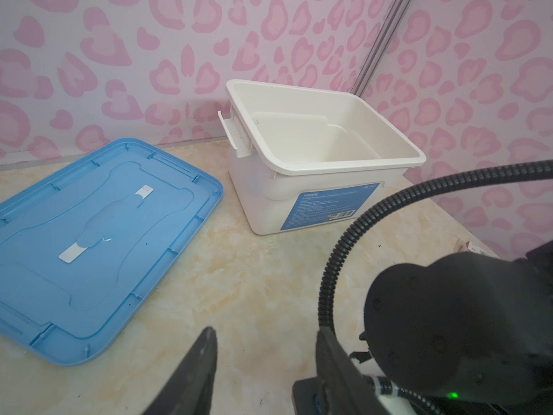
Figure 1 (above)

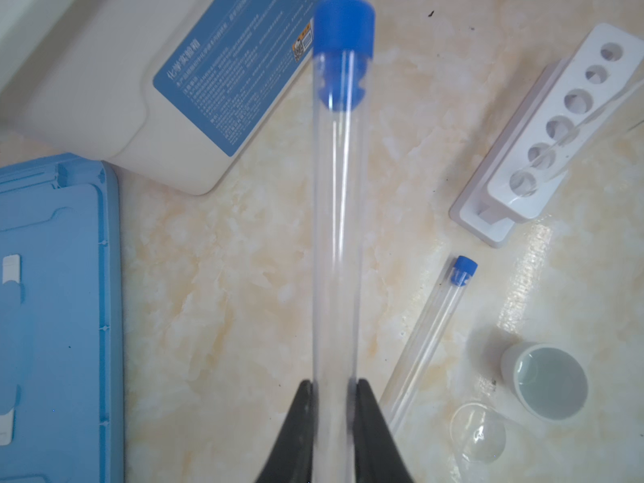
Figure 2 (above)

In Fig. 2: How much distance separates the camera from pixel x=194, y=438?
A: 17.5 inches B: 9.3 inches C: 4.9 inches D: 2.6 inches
B
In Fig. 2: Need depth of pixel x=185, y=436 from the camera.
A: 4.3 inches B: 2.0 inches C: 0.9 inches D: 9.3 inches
D
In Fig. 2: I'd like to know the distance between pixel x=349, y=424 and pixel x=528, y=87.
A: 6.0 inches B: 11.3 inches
B
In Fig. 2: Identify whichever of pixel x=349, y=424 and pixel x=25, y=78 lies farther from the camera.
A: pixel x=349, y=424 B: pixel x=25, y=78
B
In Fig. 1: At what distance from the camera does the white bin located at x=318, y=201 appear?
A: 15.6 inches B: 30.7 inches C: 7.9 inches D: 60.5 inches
A
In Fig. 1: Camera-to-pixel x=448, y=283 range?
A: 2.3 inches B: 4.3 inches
B
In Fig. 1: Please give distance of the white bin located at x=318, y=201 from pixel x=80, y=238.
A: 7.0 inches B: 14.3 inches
B
